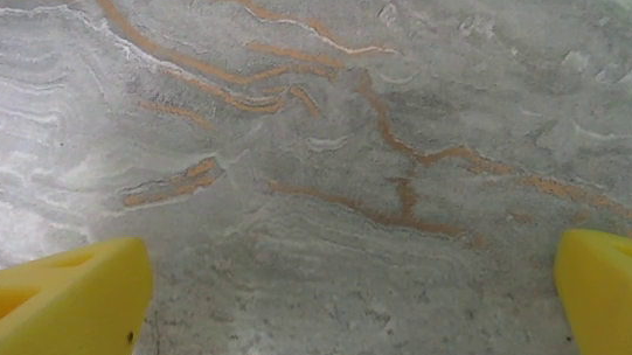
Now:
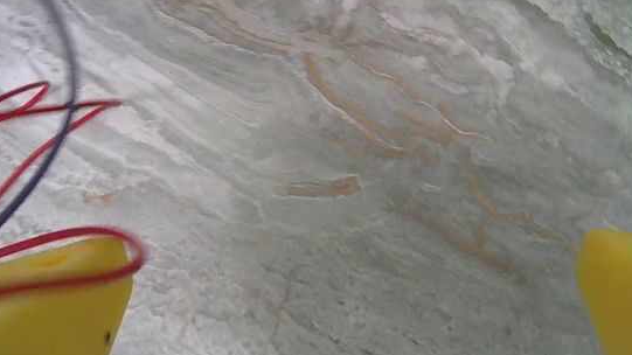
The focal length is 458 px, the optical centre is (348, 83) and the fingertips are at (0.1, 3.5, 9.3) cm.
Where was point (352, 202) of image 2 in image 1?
[216, 194]
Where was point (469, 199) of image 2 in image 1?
[380, 146]
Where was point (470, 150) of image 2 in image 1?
[368, 74]
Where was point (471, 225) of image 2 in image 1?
[391, 183]
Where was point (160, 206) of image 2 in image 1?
out of view
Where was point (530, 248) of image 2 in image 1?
[481, 193]
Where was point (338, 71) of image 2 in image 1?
[152, 6]
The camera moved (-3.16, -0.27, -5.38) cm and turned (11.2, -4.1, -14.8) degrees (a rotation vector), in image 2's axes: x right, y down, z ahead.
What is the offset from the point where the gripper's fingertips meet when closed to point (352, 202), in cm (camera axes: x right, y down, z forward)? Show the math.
In image 1: (216, 194)
Lens distortion: small
Corrected for the turn = (216, 194) rotated by (-11.2, 4.1, 14.8) degrees = (207, 254)
Parallax in x = 207 − 352 = -145 px
Pixels from centre = 207 − 348 = -141 px
Depth = (focal length × move right − pixels from centre × move ahead) / parallax = (458 × (-3.16) − (-141) × (-5.38)) / (-145) = (-1447.28 − 758.58) / (-145) = -2205.86 / (-145) = 15.2 cm
Right of the camera = (x − centre x) × depth / focal length = (352 − 348) × 15.2 / 458 = 0.1 cm
Down from the camera = (y − centre y) × depth / focal length = (202 − 83) × 15.2 / 458 = 3.9 cm
Offset = (right, down, depth) − fingertips = (0.1, 3.9, 15.2) − (0.1, 3.5, 9.3) = (0.0, 0.4, 5.9) cm
Between the fingers? no
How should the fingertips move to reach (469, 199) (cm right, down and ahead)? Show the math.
In image 1: (380, 146)
Lens distortion: small
Corrected for the turn = (380, 146) rotated by (-11.2, 4.1, 14.8) degrees = (385, 252)
Parallax in x = 385 − 469 = -84 px
Pixels from centre = 385 − 348 = 37 px
Depth = (focal length × move right − pixels from centre × move ahead) / parallax = (458 × (-3.16) − 37 × (-5.38)) / (-84) = (-1447.28 − (-199.06)) / (-84) = -1248.22 / (-84) = 14.9 cm
Right of the camera = (x − centre x) × depth / focal length = (469 − 348) × 14.9 / 458 = 3.9 cm
Down from the camera = (y − centre y) × depth / focal length = (199 − 83) × 14.9 / 458 = 3.8 cm
Offset = (right, down, depth) − fingertips = (3.9, 3.8, 14.9) − (0.1, 3.5, 9.3) = (3.8, 0.3, 5.6) cm
Between the fingers? no
